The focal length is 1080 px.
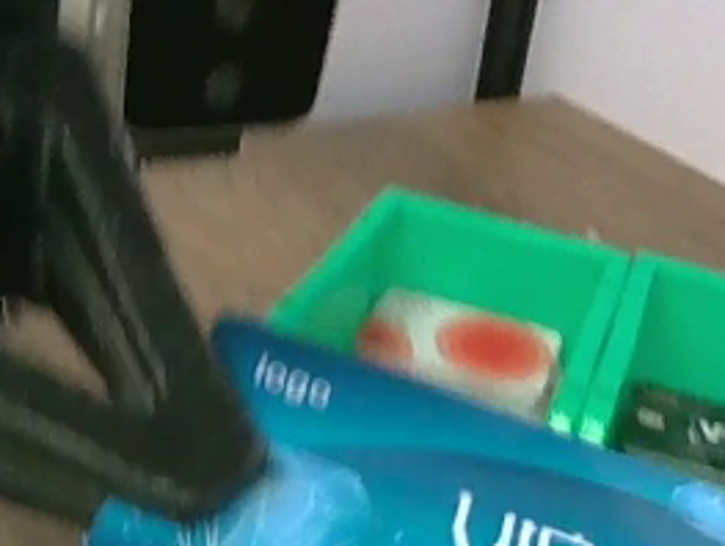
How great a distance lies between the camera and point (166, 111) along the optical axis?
21.4 cm

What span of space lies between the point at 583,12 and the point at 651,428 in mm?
504

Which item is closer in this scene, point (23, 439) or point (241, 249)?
point (23, 439)

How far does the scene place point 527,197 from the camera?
0.730 meters

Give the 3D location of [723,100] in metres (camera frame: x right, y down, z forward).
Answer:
(0.264, -0.125, 0.781)

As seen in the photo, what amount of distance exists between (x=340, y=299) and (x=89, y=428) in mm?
319

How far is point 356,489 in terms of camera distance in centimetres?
14.5

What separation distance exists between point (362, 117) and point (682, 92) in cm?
24.2

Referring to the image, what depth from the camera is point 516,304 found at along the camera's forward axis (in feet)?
1.648

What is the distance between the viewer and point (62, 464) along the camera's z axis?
13.6 centimetres

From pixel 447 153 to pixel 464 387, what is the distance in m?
0.348

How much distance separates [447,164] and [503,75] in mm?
215

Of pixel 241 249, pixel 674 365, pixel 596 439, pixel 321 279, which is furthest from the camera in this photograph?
pixel 241 249

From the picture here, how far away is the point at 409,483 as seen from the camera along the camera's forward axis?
0.484 ft

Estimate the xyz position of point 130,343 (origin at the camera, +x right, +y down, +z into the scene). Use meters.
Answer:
(-0.032, 0.010, 0.150)

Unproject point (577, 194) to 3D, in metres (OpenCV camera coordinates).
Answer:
(0.149, -0.054, 0.741)

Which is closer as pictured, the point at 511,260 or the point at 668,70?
the point at 511,260

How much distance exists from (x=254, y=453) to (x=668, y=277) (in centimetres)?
36.4

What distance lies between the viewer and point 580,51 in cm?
89.3

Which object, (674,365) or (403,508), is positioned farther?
(674,365)

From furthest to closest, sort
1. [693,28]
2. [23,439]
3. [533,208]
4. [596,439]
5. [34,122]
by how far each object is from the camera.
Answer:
[693,28] → [533,208] → [596,439] → [34,122] → [23,439]

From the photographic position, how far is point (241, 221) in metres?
0.645

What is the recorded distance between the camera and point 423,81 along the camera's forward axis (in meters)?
0.921
